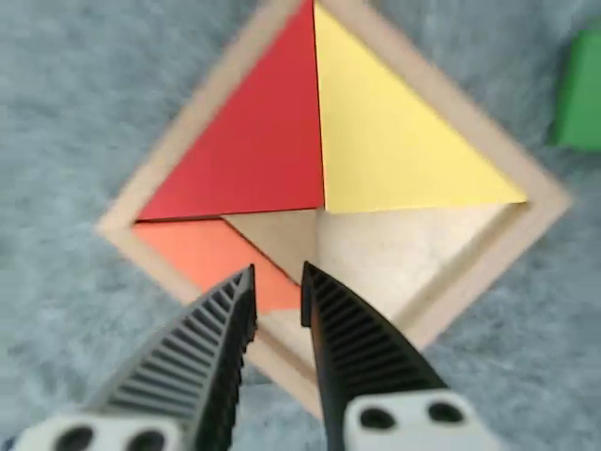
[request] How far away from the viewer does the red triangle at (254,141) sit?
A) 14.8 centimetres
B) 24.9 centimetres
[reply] A
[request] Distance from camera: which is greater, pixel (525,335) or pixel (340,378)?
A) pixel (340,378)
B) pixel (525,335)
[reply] B
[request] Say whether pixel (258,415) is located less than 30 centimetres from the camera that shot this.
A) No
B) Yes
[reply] B
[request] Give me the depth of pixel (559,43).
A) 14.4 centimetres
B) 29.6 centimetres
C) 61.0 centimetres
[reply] A
